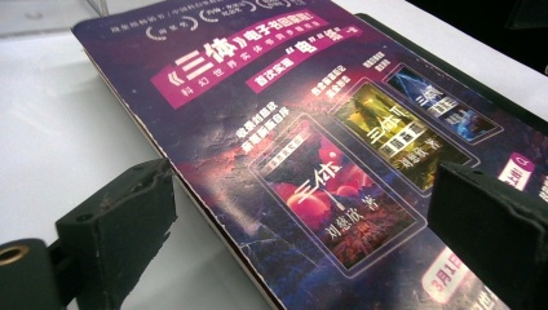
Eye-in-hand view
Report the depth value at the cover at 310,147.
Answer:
6.6 inches.
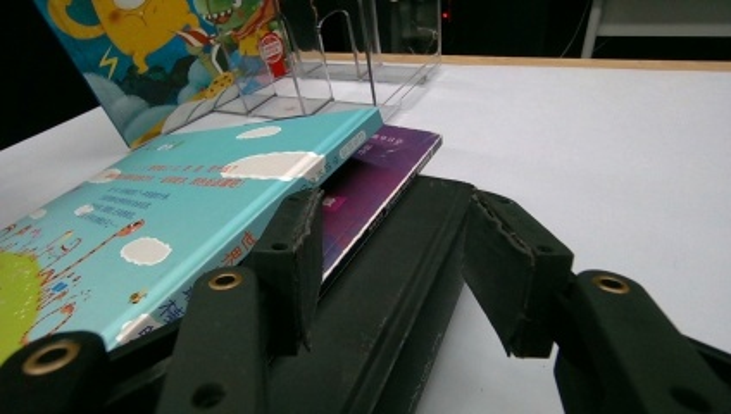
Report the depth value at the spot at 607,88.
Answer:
12.5 inches.
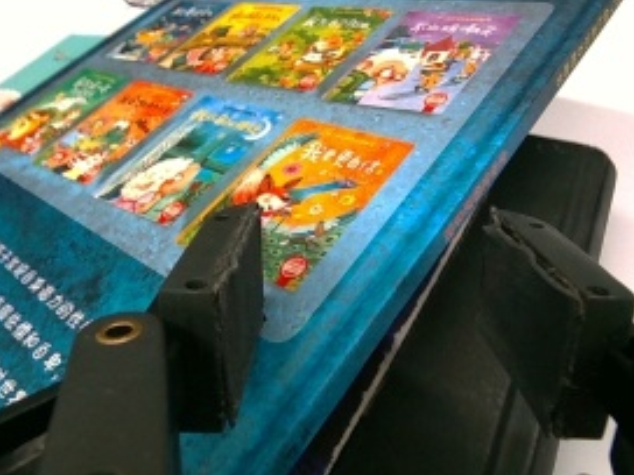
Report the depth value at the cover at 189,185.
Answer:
6.3 inches.
